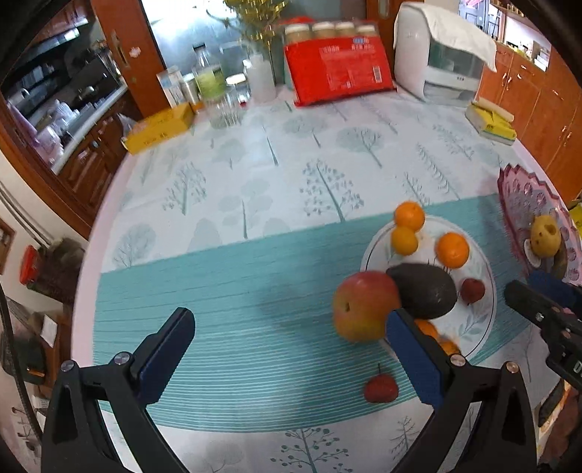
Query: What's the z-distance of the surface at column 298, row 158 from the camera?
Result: 36.6 cm
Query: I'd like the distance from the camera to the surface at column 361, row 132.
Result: 39.5 cm
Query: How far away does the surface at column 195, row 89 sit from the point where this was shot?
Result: 46.9 cm
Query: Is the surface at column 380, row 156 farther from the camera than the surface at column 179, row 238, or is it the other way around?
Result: the surface at column 380, row 156
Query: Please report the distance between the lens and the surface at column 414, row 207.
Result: 25.1 cm
